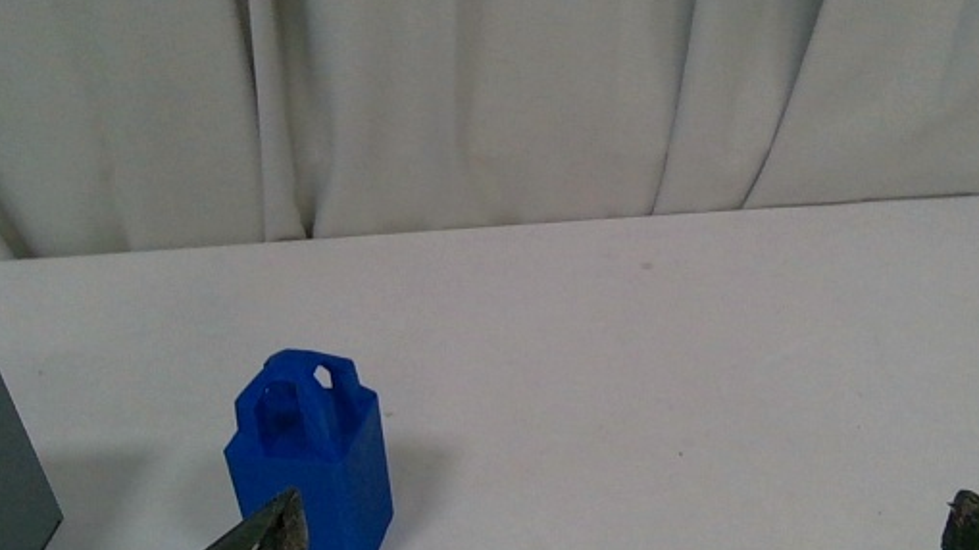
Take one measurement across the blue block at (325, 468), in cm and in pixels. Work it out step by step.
True span: about 5.9 cm
Edge pixels: (232, 480), (385, 461)
Apparent span = sqrt((385 - 232)^2 + (480 - 461)^2) = 154 px
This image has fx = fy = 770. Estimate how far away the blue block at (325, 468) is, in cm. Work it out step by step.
Distance = focal length * true span / apparent span = 770 * 5.9 / 154 = 29.5 cm
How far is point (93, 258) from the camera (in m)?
0.58
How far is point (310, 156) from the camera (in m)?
0.56
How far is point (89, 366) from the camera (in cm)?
45.1
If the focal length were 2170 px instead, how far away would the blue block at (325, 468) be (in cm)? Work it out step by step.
Distance = focal length * true span / apparent span = 2170 * 5.9 / 154 = 83.1 cm
